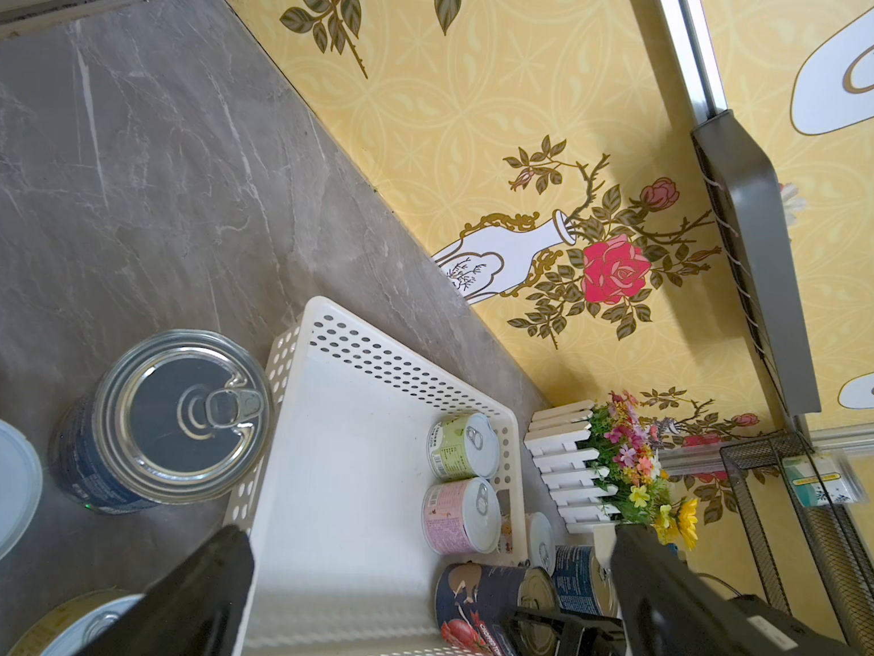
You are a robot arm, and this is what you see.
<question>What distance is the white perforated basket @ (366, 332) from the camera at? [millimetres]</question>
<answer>~383 mm</answer>
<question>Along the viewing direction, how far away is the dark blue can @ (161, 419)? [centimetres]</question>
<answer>~19.1 cm</answer>
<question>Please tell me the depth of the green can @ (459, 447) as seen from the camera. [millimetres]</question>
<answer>~465 mm</answer>
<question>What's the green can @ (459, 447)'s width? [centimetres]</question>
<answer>~9.5 cm</answer>
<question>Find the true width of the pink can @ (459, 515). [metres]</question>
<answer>~0.093 m</answer>
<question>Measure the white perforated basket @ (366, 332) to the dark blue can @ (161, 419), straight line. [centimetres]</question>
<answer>~21.0 cm</answer>
